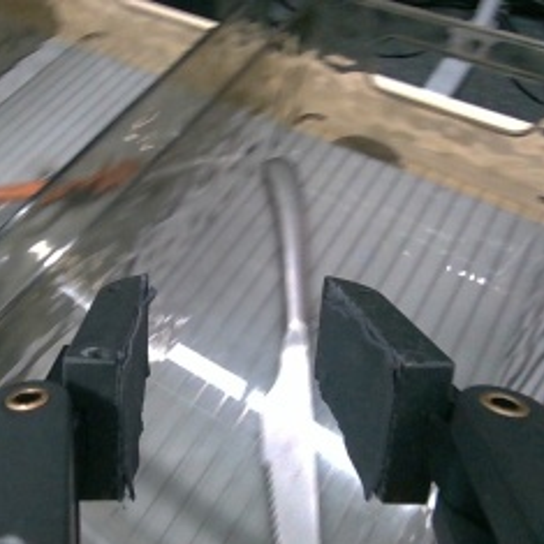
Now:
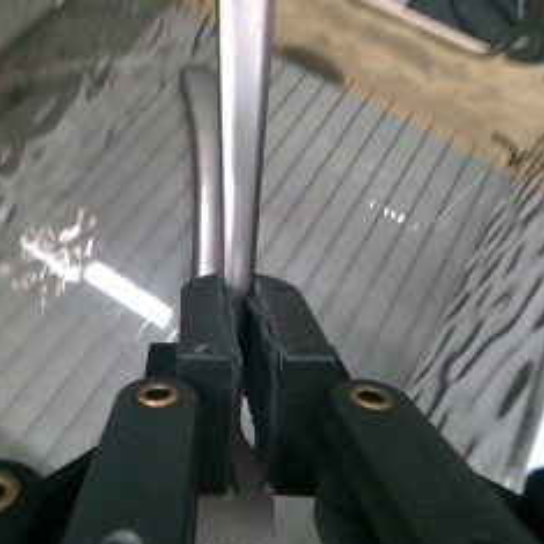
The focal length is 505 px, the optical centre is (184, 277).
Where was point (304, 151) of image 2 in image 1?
[370, 220]
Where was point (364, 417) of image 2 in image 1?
on the gripper
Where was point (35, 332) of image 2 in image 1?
[160, 371]
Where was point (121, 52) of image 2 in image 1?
[220, 153]
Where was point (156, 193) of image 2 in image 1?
[249, 260]
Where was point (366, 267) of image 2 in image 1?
[432, 313]
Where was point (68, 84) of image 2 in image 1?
[183, 182]
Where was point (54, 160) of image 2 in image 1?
[171, 238]
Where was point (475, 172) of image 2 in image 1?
[527, 229]
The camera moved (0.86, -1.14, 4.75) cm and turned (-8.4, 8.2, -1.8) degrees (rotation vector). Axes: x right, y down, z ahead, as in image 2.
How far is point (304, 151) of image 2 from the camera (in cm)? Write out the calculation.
Same point in image 1: (370, 220)
Lens distortion: small
With the camera's turn undone = (370, 220) rotated by (8.4, -8.2, 1.8) degrees = (298, 152)
Shift in x = 298 - 304 = -6 px, too small to triangulate
Estimated depth ≈ 21.5 cm
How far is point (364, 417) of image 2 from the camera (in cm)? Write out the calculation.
Same point in image 1: it moves with the camera, so can't triangulate
Estimated depth ≈ 6.4 cm
